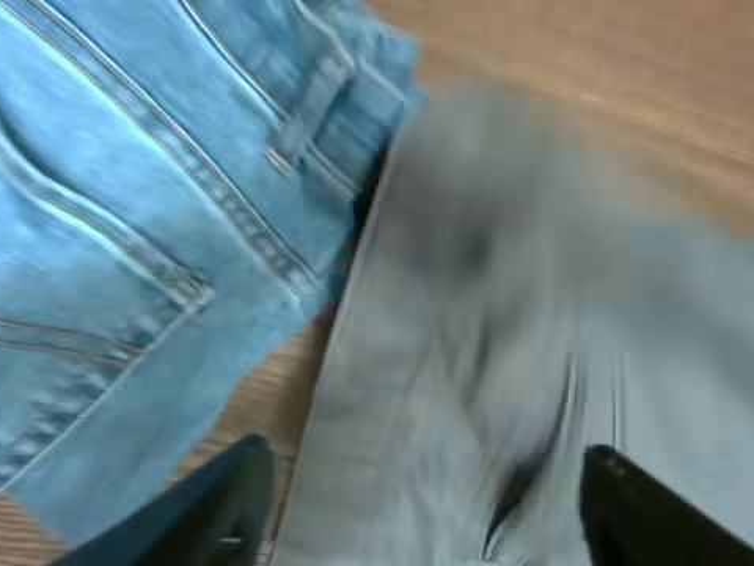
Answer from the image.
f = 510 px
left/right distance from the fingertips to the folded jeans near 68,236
Left by 12.8 cm
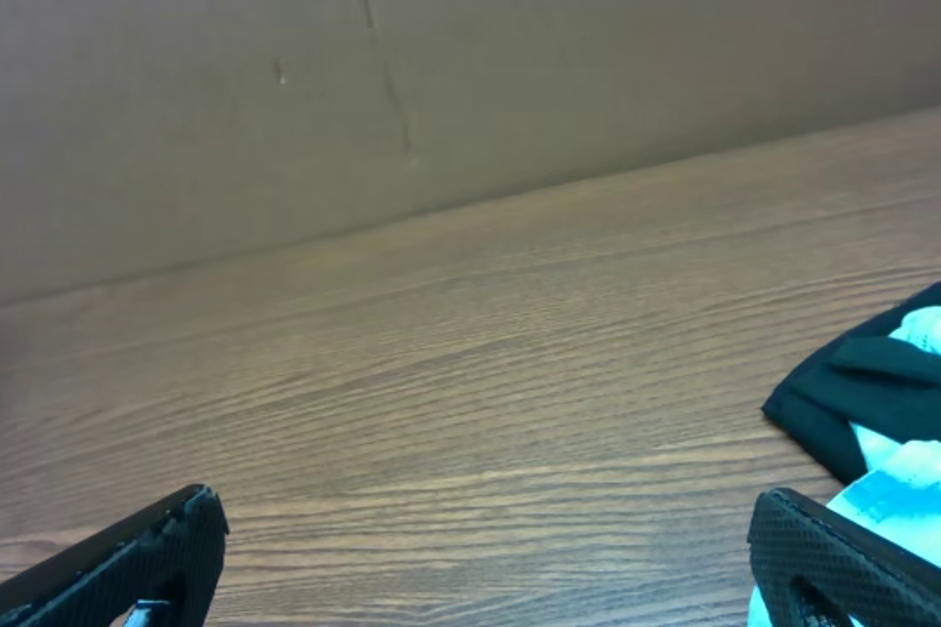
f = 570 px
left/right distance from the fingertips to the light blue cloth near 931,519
Right by 16.6 cm
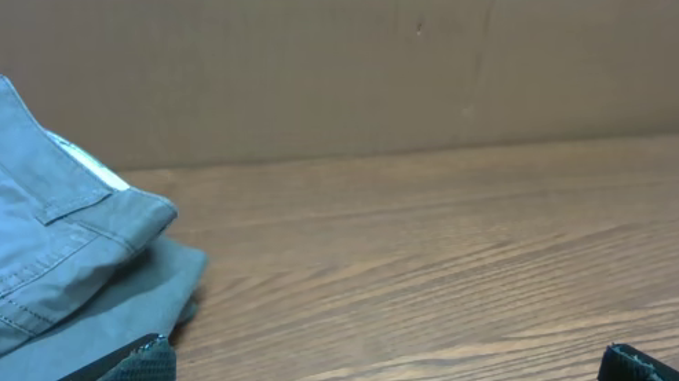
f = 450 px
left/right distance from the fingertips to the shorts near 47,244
Left by 19.6 cm
